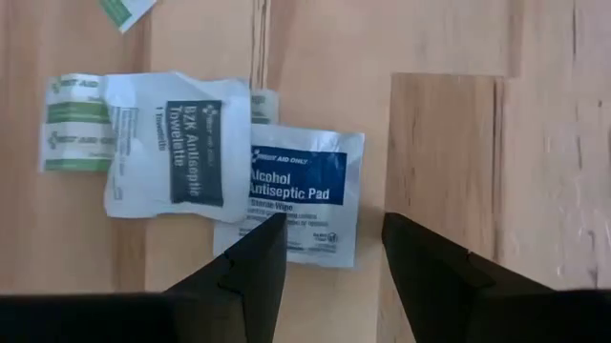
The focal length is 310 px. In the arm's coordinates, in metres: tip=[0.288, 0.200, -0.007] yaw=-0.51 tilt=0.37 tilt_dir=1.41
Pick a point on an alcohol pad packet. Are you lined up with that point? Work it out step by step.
Alcohol pad packet: pixel (305, 191)
Spot straight below the gripper: (341, 223)
Gap right in the image ≈ -0.013 m
Gap up in the image ≈ 0.012 m
Image right, in the arm's axes = (cos(yaw), sin(yaw)) = (cos(-0.51), sin(-0.51)) = (0.873, -0.488)
Image up, in the arm's axes = (-sin(yaw), cos(yaw)) = (0.488, 0.873)
Move = gap right × image right + gap up × image up = -0.013 × (0.873, -0.488) + 0.012 × (0.488, 0.873) = (-0.005, 0.017) m
New position = tip + move = (0.288, 0.200) + (-0.005, 0.017) = (0.283, 0.217) m
Length of the move = √((-0.005)² + 0.017²) = 0.018 m
Lined up (within 0.02 m)? 0.018 < 0.02, so yes
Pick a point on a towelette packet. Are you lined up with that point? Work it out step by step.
Towelette packet: pixel (177, 148)
Spot straight below the gripper: (341, 223)
Gap right in the image ≈ -0.056 m
Gap up in the image ≈ 0.026 m
Image right, in the arm's axes = (cos(yaw), sin(yaw)) = (cos(-0.51), sin(-0.51)) = (0.873, -0.488)
Image up, in the arm's axes = (-sin(yaw), cos(yaw)) = (0.488, 0.873)
Move = gap right × image right + gap up × image up = -0.056 × (0.873, -0.488) + 0.026 × (0.488, 0.873) = (-0.036, 0.050) m
New position = tip + move = (0.288, 0.200) + (-0.036, 0.050) = (0.252, 0.250) m
Length of the move = √((-0.036)² + 0.050²) = 0.062 m
Lined up (within 0.02 m)? 0.062 ≥ 0.02, so no
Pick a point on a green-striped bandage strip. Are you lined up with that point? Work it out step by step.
Green-striped bandage strip: pixel (77, 124)
Spot straight below the gripper: (341, 223)
Gap right in the image ≈ -0.093 m
Gap up in the image ≈ 0.035 m
Image right, in the arm's axes = (cos(yaw), sin(yaw)) = (cos(-0.51), sin(-0.51)) = (0.873, -0.488)
Image up, in the arm's axes = (-sin(yaw), cos(yaw)) = (0.488, 0.873)
Move = gap right × image right + gap up × image up = -0.093 × (0.873, -0.488) + 0.035 × (0.488, 0.873) = (-0.064, 0.076) m
New position = tip + move = (0.288, 0.200) + (-0.064, 0.076) = (0.224, 0.276) m
Length of the move = √((-0.064)² + 0.076²) = 0.099 m
Lined up (within 0.02 m)? 0.099 ≥ 0.02, so no
